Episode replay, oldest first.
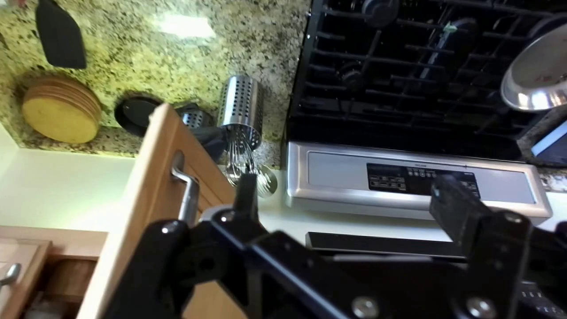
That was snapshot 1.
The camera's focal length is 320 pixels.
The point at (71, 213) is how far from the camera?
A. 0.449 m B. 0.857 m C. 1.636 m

B

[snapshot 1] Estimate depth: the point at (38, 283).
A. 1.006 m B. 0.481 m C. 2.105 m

B

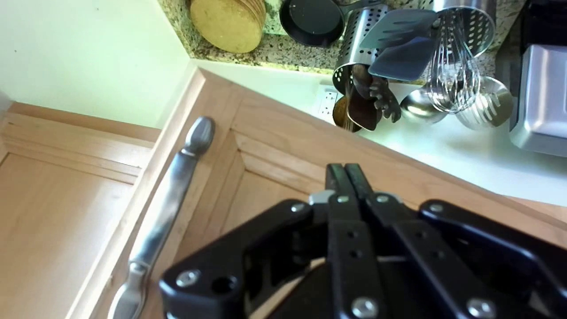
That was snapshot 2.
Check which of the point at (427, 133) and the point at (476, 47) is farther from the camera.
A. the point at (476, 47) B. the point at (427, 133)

B

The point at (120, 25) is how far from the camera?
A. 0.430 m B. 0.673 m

B

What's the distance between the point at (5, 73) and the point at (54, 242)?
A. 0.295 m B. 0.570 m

A

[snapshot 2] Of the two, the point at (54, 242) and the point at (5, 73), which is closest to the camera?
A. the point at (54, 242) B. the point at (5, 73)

A

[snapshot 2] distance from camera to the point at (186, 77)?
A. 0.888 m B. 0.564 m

A

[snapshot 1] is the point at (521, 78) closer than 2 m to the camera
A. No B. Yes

B

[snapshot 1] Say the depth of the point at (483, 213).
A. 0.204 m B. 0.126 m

B

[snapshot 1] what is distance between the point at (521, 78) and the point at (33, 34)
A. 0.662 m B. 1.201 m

B

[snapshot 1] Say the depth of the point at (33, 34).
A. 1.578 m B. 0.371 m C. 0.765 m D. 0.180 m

C

